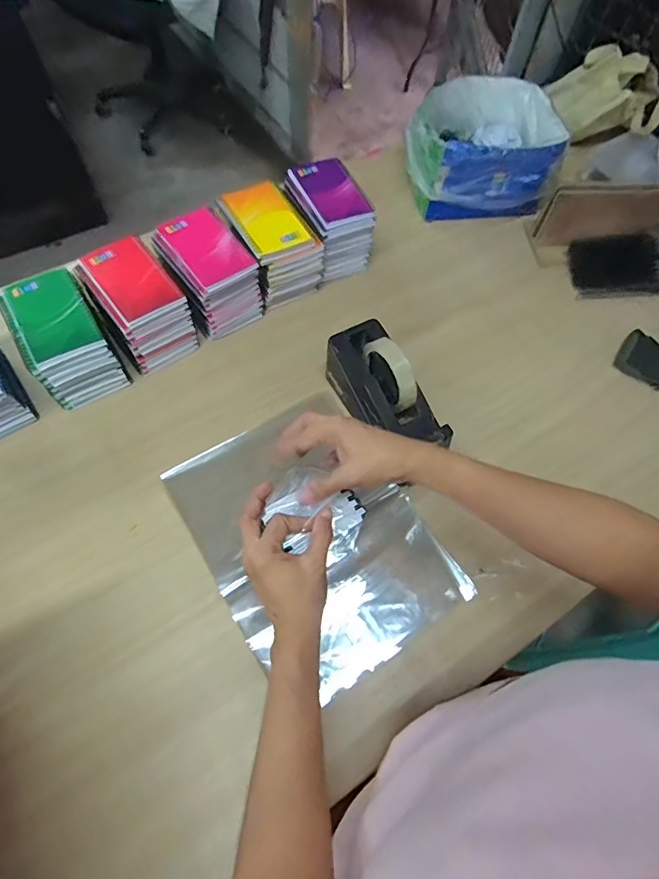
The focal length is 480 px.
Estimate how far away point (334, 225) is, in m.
0.71
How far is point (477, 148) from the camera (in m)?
0.77
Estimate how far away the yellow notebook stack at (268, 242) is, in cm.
72.8
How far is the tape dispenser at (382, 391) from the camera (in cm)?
62.0
